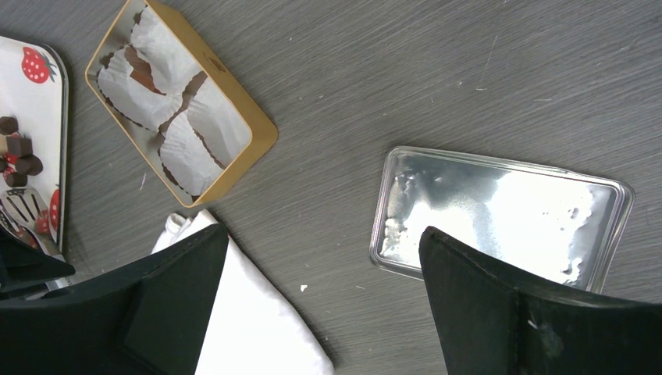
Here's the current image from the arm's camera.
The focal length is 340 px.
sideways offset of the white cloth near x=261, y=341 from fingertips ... left: 0.071 m
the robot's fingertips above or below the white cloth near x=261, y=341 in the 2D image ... above
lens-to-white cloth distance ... 0.377 m
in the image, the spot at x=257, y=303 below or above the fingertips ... below
